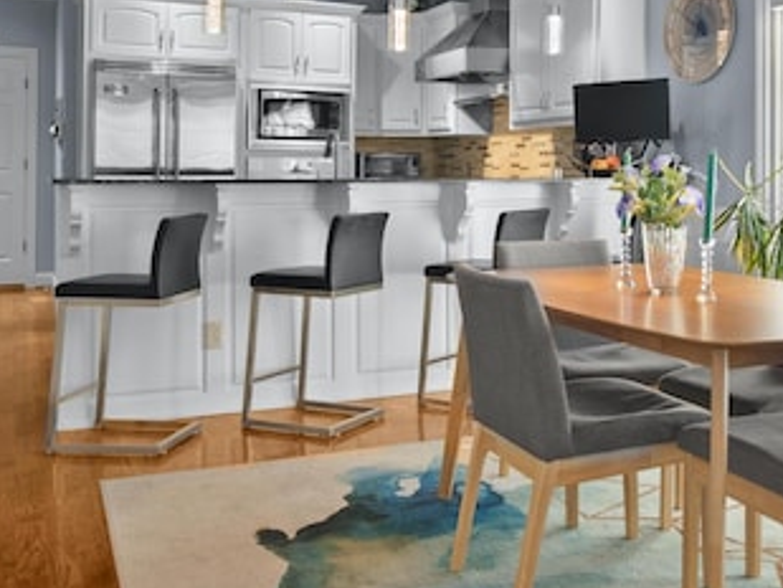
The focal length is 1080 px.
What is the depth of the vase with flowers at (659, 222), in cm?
303.7
